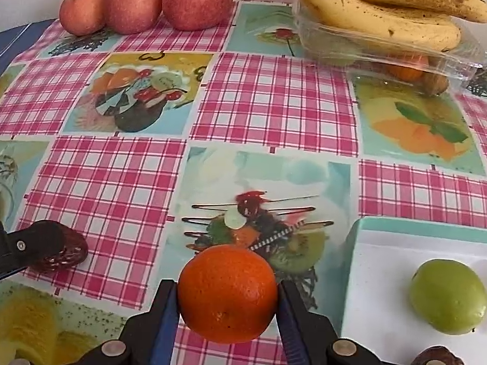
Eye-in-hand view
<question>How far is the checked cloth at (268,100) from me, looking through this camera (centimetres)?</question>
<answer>That's 24.3cm.</answer>
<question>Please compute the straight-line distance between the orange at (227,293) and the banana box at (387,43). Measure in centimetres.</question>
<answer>About 22.5cm apart.</answer>
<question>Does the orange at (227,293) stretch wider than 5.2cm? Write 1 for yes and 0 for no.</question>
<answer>0</answer>
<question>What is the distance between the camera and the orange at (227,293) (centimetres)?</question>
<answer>Its depth is about 10.6cm.</answer>
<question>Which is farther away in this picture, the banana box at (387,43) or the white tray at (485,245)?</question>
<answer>The banana box is farther.</answer>
